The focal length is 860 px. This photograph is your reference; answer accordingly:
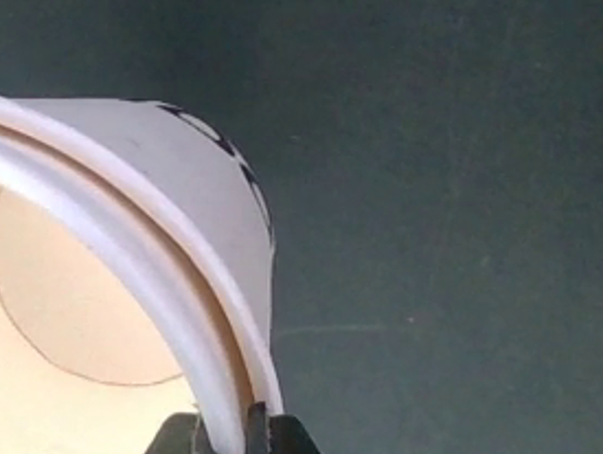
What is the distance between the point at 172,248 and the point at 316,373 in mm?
203

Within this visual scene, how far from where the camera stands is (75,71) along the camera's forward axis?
0.275 metres

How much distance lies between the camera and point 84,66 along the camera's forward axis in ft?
0.901

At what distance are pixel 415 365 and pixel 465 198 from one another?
0.057m

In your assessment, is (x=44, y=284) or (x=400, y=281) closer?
(x=44, y=284)

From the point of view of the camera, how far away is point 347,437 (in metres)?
0.291

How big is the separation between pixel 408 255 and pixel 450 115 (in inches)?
1.84

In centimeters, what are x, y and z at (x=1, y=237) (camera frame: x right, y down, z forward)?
(-5.9, 0.2, 16.5)

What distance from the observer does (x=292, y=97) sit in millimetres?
275

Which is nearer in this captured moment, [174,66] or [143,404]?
[143,404]

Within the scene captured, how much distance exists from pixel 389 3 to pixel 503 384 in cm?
12.8

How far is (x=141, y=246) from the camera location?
3.28 inches

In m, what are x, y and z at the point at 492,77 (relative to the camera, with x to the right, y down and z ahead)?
(0.060, -0.047, 0.273)

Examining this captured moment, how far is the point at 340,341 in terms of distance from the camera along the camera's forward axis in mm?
286

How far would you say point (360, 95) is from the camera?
0.900 ft

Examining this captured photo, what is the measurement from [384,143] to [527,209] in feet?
0.162

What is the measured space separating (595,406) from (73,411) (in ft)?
0.612

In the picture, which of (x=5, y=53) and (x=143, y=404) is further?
(x=5, y=53)

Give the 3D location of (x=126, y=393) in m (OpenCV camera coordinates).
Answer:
(-0.035, 0.033, 0.170)

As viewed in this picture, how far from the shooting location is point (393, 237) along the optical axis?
0.921 feet

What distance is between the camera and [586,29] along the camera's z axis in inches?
10.64
